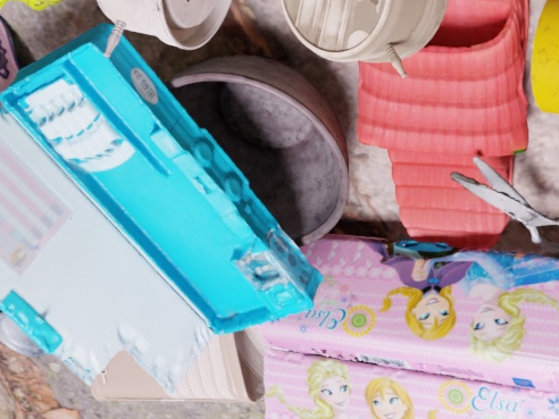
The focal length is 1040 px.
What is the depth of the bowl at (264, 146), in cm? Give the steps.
Edge pixels: (202, 61), (335, 224)
Real size ≈ 13.8 cm
Size in pixels = √((335 - 202)² + (224 - 61)²) = 210 px
Depth = focal length × real size / size in pixels = 1040 × 13.8 / 210 = 68.3 cm
